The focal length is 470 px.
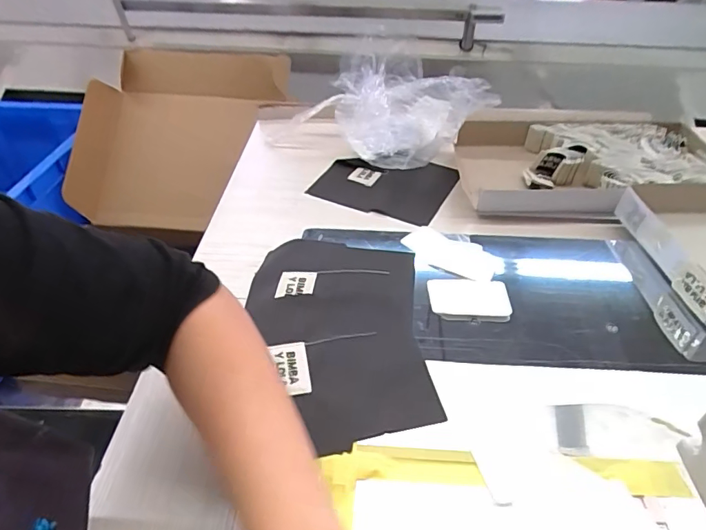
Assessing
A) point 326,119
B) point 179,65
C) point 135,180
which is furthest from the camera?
point 179,65

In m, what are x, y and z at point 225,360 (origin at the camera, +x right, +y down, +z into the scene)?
(-0.078, 0.059, 0.290)

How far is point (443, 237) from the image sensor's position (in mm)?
512

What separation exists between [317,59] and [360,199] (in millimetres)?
636

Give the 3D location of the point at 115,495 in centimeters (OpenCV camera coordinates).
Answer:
(-16.6, 16.0, 33.0)

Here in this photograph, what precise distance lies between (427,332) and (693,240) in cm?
36.3

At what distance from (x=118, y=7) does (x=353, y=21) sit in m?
0.51

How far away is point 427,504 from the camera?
310 mm

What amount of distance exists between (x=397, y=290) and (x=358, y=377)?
96 millimetres

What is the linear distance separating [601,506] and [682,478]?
0.07m

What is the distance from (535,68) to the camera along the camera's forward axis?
110.7 cm

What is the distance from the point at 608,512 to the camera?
306 mm

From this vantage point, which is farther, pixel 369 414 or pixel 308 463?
pixel 369 414

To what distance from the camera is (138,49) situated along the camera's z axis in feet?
3.39

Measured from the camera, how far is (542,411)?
0.36 meters

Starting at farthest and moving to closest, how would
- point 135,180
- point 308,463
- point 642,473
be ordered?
point 135,180 → point 642,473 → point 308,463

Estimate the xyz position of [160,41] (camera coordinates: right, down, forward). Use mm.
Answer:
(-396, -460, 976)

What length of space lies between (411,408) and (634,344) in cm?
21.2

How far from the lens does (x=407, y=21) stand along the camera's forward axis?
1001 mm

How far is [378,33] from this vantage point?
110.3cm

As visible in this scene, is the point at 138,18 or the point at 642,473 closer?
the point at 642,473

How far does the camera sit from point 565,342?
407 mm

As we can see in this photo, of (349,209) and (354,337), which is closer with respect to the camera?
(354,337)
